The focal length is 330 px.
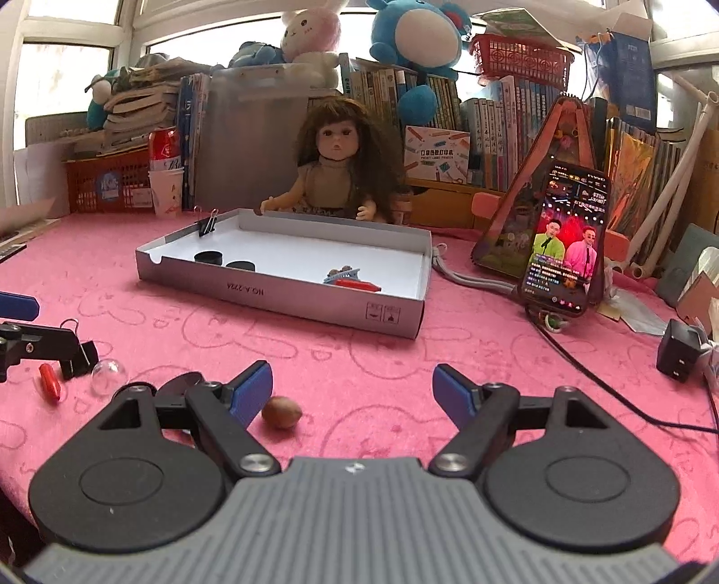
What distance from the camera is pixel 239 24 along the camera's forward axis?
0.67m

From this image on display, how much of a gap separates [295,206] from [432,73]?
0.40m

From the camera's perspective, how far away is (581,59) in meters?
0.52

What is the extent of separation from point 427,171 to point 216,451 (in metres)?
0.58

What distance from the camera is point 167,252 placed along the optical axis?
13.94 inches

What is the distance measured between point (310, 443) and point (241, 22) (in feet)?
3.23

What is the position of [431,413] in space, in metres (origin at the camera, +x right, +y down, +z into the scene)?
(0.047, 0.078, 0.192)

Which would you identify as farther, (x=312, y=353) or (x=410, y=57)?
(x=410, y=57)

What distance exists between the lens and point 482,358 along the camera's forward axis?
0.812ft

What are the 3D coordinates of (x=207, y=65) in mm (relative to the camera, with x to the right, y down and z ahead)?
(-322, -479, 563)

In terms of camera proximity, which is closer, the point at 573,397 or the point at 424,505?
the point at 424,505

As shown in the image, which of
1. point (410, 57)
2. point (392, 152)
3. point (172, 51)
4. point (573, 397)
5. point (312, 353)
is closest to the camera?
point (573, 397)

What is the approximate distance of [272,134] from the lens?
590 mm

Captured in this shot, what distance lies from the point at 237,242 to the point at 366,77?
41.8 cm

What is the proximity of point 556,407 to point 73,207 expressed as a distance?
104.5 cm

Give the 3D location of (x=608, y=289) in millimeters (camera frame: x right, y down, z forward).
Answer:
(340, 5, 357)

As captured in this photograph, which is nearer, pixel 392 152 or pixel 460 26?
pixel 392 152

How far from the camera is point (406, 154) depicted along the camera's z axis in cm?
56.4

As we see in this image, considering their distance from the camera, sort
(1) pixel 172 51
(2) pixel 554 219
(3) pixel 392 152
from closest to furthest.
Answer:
(2) pixel 554 219, (3) pixel 392 152, (1) pixel 172 51

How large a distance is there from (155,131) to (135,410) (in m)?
0.63

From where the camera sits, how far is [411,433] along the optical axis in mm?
176

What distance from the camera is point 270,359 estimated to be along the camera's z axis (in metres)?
0.23

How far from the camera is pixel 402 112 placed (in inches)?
21.77
